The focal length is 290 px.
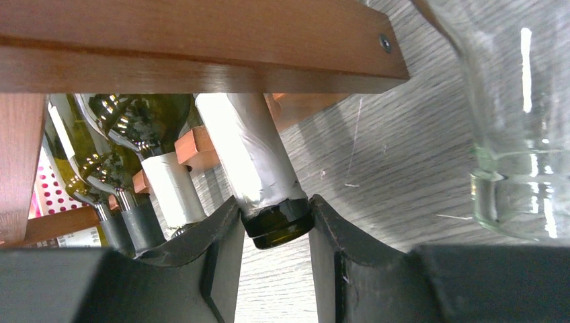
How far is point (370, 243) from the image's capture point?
0.084m

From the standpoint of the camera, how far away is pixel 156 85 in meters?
0.061

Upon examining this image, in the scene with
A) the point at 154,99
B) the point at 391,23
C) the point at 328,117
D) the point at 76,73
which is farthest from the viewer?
the point at 154,99

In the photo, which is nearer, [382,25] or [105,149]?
[382,25]

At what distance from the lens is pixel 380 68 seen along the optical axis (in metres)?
0.103

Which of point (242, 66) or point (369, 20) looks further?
point (369, 20)

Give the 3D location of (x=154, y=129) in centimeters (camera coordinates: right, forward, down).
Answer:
(-8.7, 20.0, -2.5)

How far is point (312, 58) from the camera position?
78 mm

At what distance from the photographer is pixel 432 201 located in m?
0.121

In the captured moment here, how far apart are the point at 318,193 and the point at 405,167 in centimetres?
5.2

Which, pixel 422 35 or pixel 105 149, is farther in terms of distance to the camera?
pixel 105 149

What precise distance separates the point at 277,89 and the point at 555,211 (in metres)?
0.099

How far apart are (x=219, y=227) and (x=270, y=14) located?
0.217ft

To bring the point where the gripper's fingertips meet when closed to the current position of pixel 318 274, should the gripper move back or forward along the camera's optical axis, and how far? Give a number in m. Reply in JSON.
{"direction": "back", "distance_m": 0.038}

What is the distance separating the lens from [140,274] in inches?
1.72

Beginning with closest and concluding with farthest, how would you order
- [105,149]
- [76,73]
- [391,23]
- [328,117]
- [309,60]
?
[76,73] < [309,60] < [391,23] < [328,117] < [105,149]

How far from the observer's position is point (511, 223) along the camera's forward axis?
0.339 ft

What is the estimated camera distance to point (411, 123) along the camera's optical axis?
4.82 inches

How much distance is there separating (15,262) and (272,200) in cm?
9.3

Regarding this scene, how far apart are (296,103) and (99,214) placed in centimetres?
31.4

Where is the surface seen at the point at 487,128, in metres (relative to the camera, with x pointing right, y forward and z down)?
(0.074, 0.104, -0.013)

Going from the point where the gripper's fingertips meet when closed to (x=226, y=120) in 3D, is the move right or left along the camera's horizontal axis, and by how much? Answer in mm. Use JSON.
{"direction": "left", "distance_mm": 20}

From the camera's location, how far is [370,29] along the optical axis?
106mm

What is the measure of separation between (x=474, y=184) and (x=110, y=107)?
0.209m

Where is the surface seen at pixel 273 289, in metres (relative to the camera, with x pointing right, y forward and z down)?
(-0.005, 0.207, 0.088)

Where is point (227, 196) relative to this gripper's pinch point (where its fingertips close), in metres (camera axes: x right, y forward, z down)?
(-0.040, 0.080, 0.006)

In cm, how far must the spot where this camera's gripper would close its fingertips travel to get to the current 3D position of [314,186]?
2.8
